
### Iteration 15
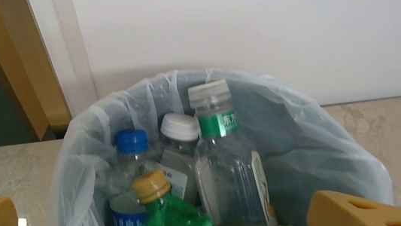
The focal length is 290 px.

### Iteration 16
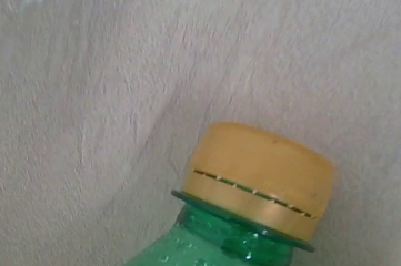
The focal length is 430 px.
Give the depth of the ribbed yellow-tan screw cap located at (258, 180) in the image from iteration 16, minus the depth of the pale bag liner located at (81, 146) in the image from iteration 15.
-16.2 centimetres
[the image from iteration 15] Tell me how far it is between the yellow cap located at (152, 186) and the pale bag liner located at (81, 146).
6.8 centimetres
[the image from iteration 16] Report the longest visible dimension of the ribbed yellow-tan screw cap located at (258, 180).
2.8 centimetres
